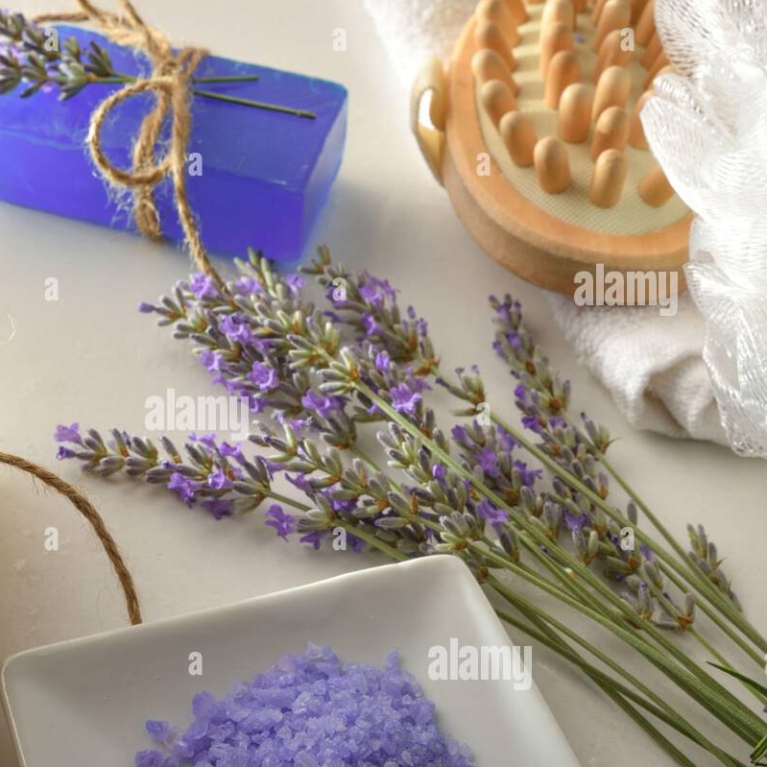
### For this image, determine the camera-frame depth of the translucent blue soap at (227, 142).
Judging by eye, the translucent blue soap at (227, 142) is 45.8 cm from the camera.

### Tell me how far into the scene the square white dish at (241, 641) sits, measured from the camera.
The camera sees the square white dish at (241, 641) at a depth of 38.5 cm.

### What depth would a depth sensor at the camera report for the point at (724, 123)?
The distance between the lens and the point at (724, 123) is 42.1 cm.

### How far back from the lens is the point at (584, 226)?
Looking through the camera, the point at (584, 226) is about 45.4 cm away.

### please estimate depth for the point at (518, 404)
The point at (518, 404) sits 44.0 cm from the camera.

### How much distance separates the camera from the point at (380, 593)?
The camera sees the point at (380, 593) at a depth of 38.9 cm.

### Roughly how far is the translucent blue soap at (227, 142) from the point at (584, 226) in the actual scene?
A string stretched from the translucent blue soap at (227, 142) to the point at (584, 226) would measure 8.4 cm.

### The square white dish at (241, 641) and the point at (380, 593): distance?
A straight line from the square white dish at (241, 641) to the point at (380, 593) would be 2.9 cm long.

